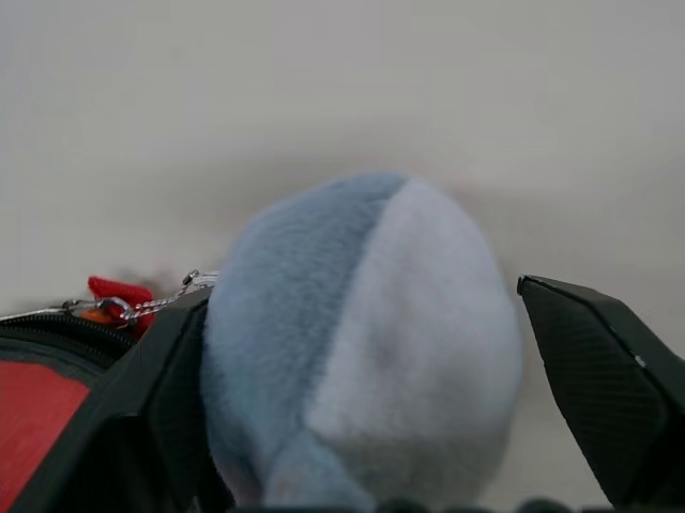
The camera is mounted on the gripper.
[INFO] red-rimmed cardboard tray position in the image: Not visible.
